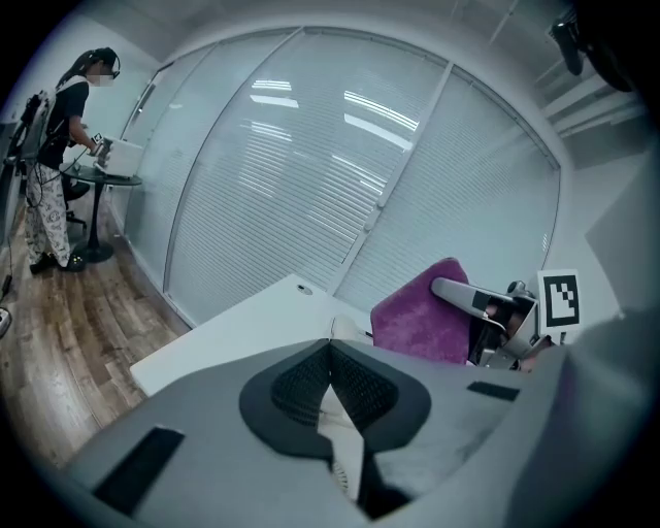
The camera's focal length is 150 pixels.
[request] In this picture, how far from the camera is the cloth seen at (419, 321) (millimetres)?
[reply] 188 millimetres
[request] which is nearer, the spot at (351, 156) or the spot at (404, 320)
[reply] The spot at (404, 320)
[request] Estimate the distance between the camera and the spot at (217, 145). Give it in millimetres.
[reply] 661 millimetres
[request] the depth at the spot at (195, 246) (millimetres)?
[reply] 763 millimetres
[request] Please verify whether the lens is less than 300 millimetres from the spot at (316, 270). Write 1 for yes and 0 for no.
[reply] 0
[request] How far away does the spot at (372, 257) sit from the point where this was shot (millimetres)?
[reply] 653 millimetres
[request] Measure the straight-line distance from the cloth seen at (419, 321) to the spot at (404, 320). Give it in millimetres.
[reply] 20 millimetres
